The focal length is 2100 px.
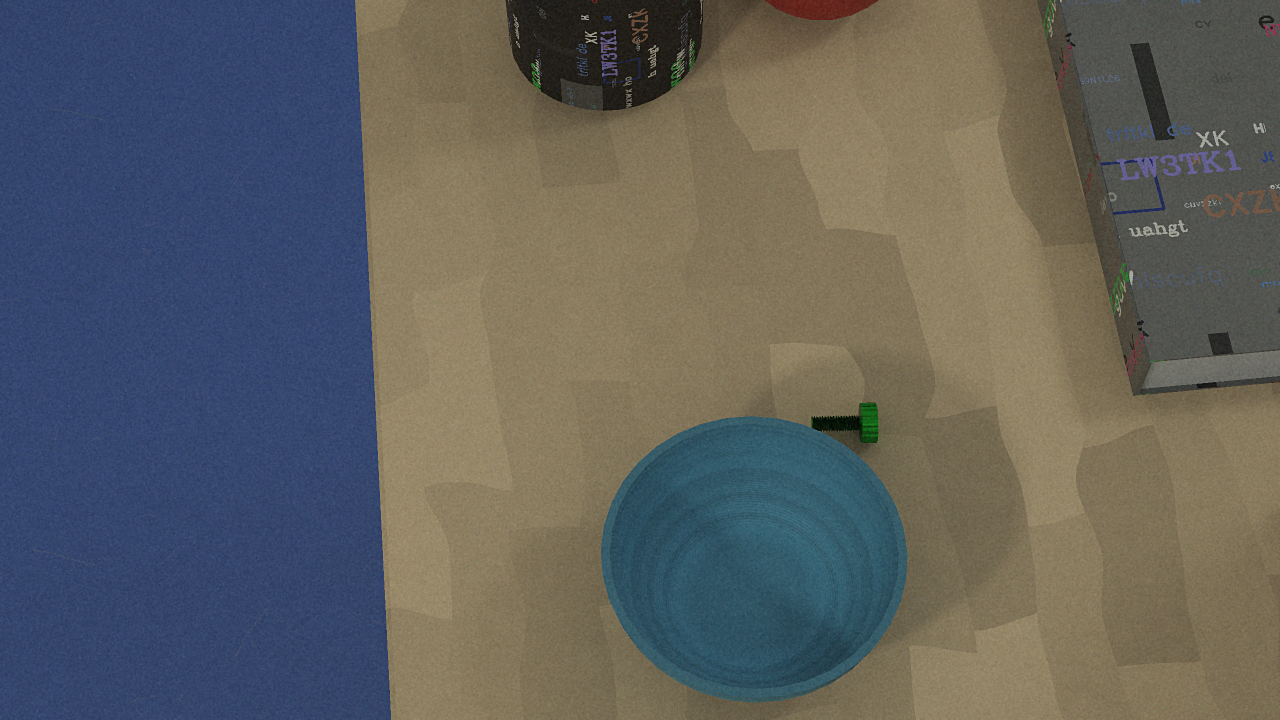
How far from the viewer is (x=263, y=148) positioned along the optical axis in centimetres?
160.3

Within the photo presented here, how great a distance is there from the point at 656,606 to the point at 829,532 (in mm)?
65

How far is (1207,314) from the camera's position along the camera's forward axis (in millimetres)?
747

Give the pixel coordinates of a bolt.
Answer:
(853, 423)

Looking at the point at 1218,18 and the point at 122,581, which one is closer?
the point at 1218,18

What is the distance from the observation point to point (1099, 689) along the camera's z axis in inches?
27.81

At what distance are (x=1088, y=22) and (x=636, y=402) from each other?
0.233 m

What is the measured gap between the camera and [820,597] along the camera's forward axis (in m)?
0.719

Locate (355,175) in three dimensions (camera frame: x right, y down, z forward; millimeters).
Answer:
(-216, -140, 1590)

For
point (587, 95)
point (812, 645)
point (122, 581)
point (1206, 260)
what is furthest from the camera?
point (122, 581)

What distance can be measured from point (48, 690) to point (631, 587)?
803mm

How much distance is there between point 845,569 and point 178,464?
852 mm

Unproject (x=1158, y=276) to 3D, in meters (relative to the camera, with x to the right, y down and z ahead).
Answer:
(0.187, -0.030, 0.755)

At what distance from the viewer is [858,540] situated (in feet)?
2.342

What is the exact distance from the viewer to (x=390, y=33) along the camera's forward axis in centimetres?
84.5

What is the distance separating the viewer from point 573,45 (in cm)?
78.4

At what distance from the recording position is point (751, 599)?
0.719 meters

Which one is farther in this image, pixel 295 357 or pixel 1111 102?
pixel 295 357
